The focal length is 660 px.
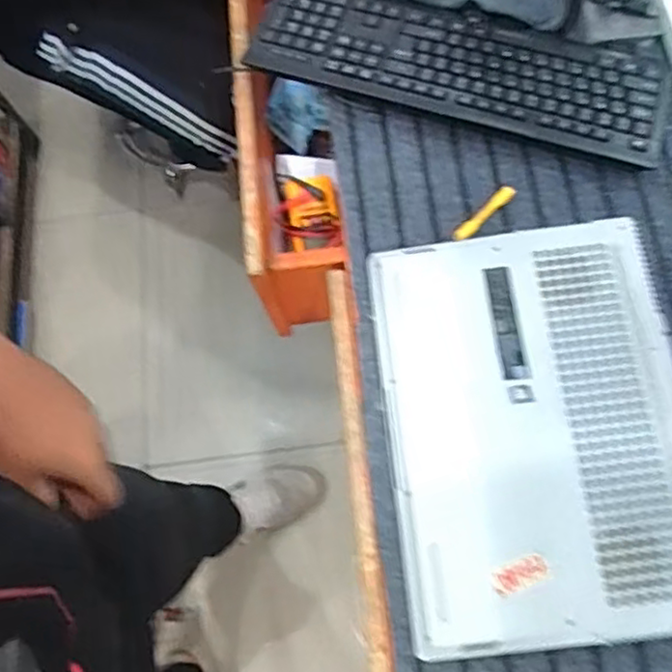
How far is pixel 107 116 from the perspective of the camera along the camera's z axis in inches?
60.98

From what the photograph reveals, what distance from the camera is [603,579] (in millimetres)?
527

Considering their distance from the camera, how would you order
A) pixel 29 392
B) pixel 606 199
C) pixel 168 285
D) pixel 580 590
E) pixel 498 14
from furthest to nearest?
pixel 168 285 > pixel 498 14 > pixel 606 199 > pixel 580 590 > pixel 29 392

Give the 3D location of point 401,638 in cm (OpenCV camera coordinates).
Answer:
(5.4, 24.8, 55.1)

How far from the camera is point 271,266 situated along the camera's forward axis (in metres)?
0.690

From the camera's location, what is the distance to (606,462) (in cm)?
55.2

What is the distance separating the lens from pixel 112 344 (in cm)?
151.3

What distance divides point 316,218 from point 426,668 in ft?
1.597

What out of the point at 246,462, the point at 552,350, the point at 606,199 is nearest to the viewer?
the point at 552,350

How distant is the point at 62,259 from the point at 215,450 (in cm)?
58.9

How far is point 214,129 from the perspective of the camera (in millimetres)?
991

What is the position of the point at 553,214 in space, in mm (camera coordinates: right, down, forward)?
(222, -124, 663)

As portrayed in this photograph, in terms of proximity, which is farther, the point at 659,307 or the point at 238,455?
the point at 238,455

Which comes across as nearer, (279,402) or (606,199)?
(606,199)

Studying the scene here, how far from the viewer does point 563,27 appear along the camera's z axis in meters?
0.716

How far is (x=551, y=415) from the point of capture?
568mm

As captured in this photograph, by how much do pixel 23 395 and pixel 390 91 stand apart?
18.67 inches

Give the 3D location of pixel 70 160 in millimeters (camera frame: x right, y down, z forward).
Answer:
(-639, -423, 1612)

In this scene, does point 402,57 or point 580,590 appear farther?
point 402,57

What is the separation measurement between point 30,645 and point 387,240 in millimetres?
467

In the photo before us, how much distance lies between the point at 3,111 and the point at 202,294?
0.729 m

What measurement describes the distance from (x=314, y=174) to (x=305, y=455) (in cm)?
73.8

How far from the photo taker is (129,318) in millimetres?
1541
